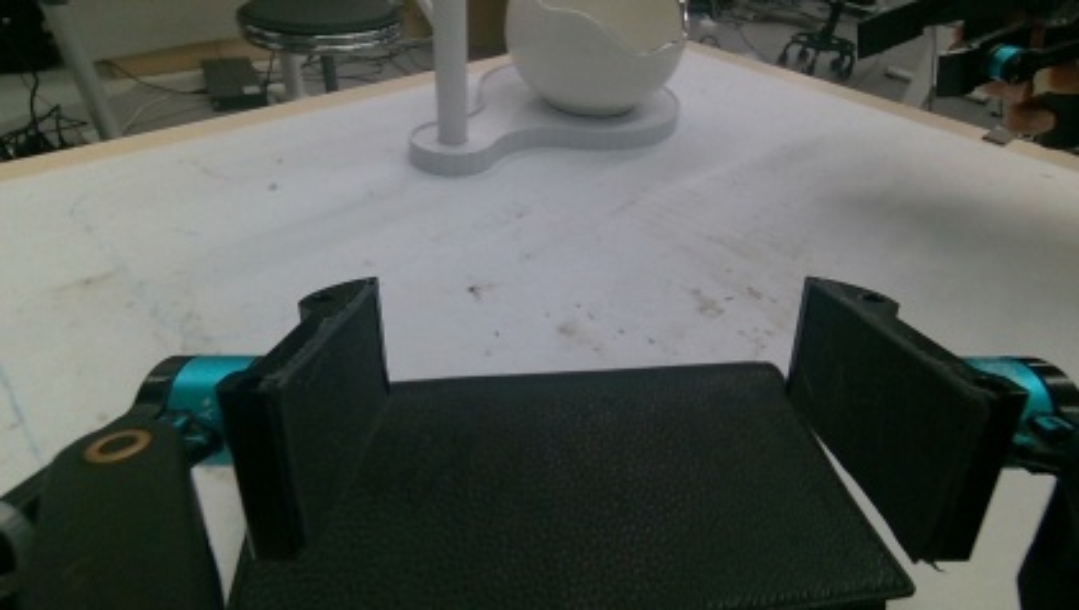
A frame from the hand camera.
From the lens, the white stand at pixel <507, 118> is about 0.406 m away.
